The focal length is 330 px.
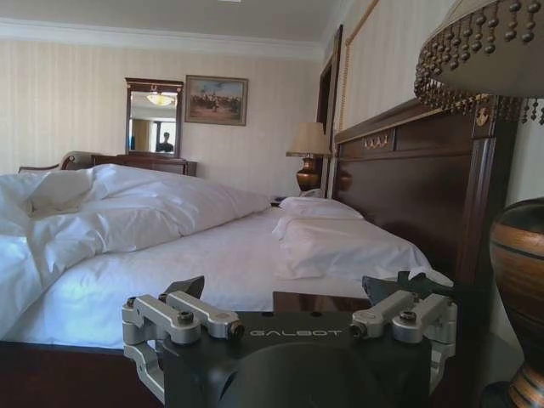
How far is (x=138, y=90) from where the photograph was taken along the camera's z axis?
13.802 ft

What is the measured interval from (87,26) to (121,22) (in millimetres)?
535

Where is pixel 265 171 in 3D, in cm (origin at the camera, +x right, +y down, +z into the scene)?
(-2.3, -46.7, 437.0)

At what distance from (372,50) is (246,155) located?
2505 millimetres

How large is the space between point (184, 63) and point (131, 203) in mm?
3545

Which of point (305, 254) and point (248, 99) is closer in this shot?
point (305, 254)

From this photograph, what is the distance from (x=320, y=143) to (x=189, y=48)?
2.40 meters

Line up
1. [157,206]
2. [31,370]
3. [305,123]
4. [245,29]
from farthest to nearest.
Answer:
[245,29] > [305,123] > [157,206] > [31,370]

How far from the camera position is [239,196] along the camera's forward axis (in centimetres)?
179.0

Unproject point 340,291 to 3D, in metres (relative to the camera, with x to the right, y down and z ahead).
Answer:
(0.200, 0.233, 0.910)

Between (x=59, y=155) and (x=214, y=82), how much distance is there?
88.80 inches

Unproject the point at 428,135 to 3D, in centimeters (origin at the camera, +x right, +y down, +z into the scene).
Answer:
(57.2, -25.3, 117.1)

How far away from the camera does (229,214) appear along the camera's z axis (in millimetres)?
1690

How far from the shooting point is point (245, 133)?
431.6 cm

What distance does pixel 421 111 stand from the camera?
1215 millimetres

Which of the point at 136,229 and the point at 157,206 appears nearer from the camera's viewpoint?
the point at 136,229

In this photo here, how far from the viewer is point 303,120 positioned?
4.28 metres

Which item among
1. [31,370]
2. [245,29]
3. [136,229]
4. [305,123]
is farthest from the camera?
[245,29]

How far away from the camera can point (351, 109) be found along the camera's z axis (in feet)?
8.13

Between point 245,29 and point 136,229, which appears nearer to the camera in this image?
point 136,229

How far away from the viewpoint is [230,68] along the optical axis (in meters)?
4.21

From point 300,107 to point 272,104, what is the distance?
36.1cm

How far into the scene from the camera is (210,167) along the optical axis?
172.01 inches
